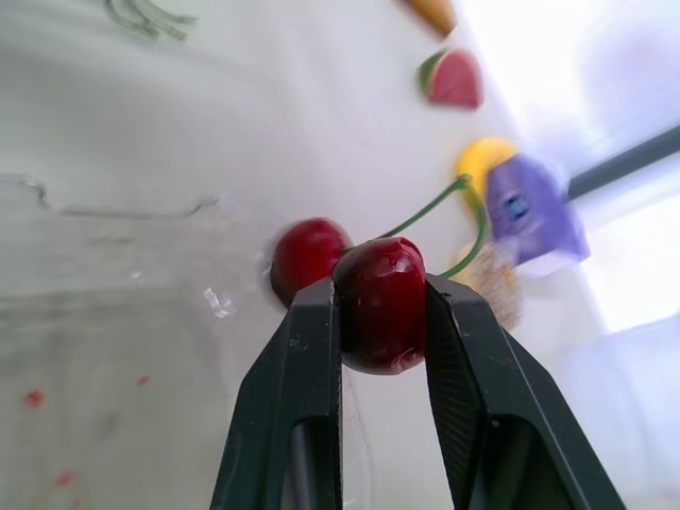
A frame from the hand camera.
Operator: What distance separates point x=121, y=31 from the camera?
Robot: 25.9 centimetres
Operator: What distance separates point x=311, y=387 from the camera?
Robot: 6.1 centimetres
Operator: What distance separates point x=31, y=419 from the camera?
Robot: 16.2 centimetres
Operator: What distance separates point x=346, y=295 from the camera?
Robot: 8.8 centimetres
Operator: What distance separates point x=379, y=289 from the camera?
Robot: 8.5 centimetres
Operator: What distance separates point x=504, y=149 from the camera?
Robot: 53.5 centimetres
